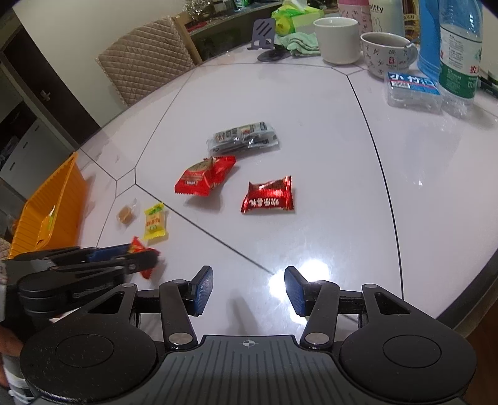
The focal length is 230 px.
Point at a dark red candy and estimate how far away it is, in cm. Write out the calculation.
Position in the image: (269, 196)
Opposite edges: (245, 195), (292, 193)
Size in the image = √((292 − 245)² + (195 − 193)²) = 47 px
True size ≈ 4.9 cm
Distance from the camera = focal length × true size / size in the image = 230 × 4.9 / 47 = 24.0 cm
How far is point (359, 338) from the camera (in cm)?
5.4
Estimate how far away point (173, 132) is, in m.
0.385
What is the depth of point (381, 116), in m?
0.255
